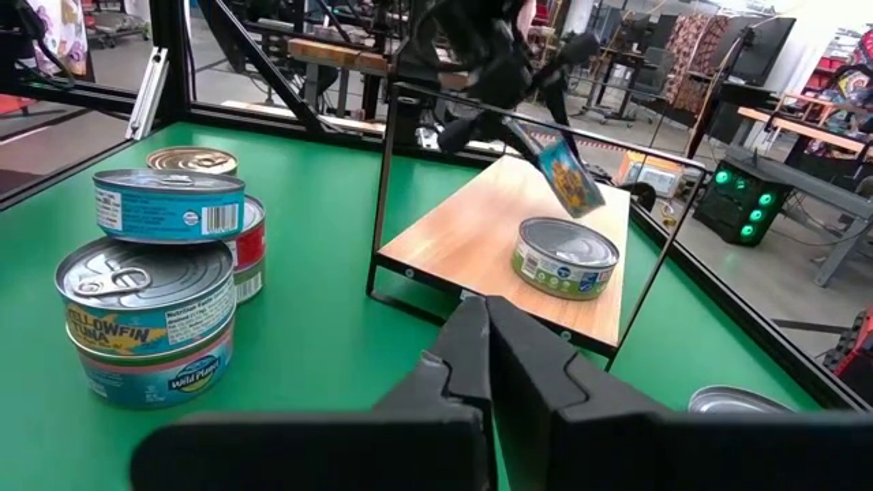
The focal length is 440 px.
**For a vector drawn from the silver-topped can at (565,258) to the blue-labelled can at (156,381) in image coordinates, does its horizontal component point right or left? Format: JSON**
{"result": "left"}

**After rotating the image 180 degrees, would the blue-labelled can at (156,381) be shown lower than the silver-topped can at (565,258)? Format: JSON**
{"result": "no"}

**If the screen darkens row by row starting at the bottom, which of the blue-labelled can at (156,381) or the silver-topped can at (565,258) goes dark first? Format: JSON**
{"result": "the blue-labelled can"}

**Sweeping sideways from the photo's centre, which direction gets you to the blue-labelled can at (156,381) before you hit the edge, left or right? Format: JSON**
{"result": "left"}

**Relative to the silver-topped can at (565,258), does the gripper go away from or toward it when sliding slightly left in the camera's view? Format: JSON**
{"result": "away from"}

